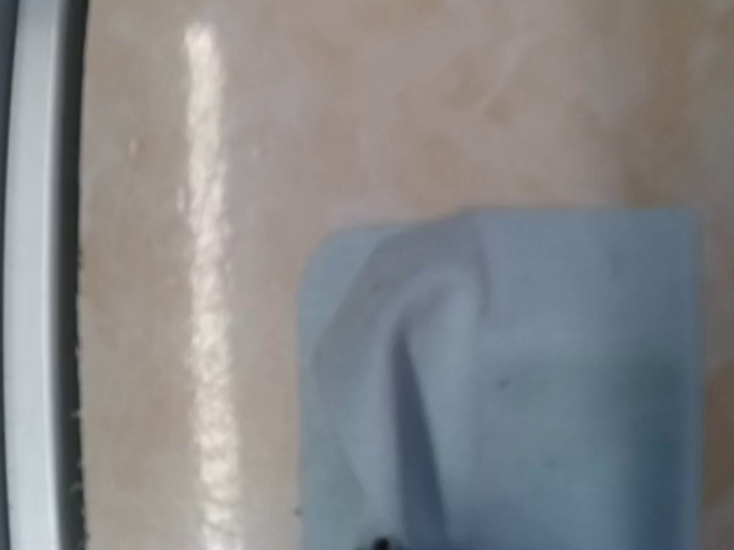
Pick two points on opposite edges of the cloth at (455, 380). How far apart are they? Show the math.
Actual size ~ 6.7 cm
Endpoints: (302, 380), (700, 380)
Size in pixels = 700 - 302 = 398 px
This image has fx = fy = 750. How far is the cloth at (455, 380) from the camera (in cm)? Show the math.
Distance = focal length * actual size / size in pixels = 750 * 6.7 / 398 = 12.6 cm
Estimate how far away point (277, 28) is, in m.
0.139
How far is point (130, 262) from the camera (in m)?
0.132
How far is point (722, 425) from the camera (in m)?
0.115
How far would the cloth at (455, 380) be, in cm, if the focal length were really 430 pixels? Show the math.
Distance = focal length * actual size / size in pixels = 430 * 6.7 / 398 = 7.2 cm
